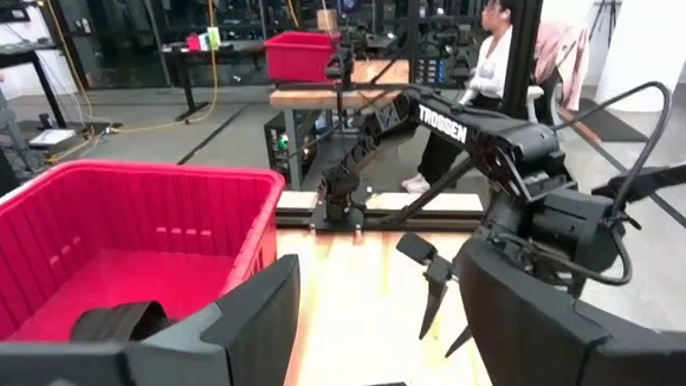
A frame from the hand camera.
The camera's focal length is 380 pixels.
[request] If you measured straight from the black slide located at (121,322) to the spot at (112,45) with a ruler, what would you get?
[reply] about 5.93m
[request] distance camera the black slide located at (121,322)
[reply] about 0.59m
[request] Is the red bin located at (121,229) more remote from the camera than the seated person located at (489,46)?
[reply] no
[request] distance from camera to the wooden table located at (357,288)?
[reply] about 0.75m
[request] Work out whether the spot at (140,235) or the spot at (83,104) is the more distant one.
[reply] the spot at (83,104)
[request] From the camera's point of view, how much farther is the spot at (112,45) than the spot at (86,301)?
[reply] about 4.60m
[request] The spot at (425,177) from the red bin located at (121,229), distance?
[reply] about 2.21m
[request] The spot at (138,65) — depth?
[reply] about 5.41m
